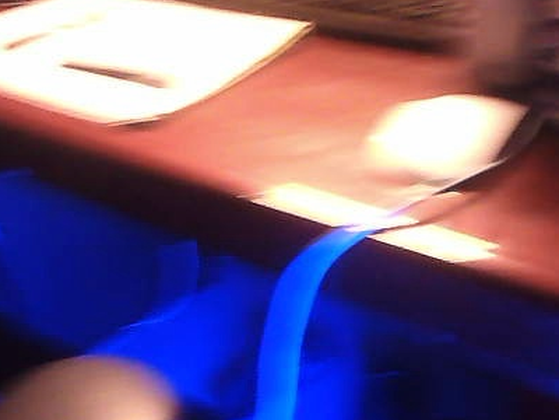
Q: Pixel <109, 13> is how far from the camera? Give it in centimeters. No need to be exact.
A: 67 cm.
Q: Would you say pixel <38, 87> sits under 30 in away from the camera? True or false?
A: True.
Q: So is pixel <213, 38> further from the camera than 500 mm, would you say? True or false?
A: True.
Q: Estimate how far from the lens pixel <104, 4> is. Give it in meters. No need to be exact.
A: 0.69 m.
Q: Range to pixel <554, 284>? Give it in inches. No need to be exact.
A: 12 in.
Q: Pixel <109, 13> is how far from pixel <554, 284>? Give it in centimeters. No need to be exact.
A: 53 cm.
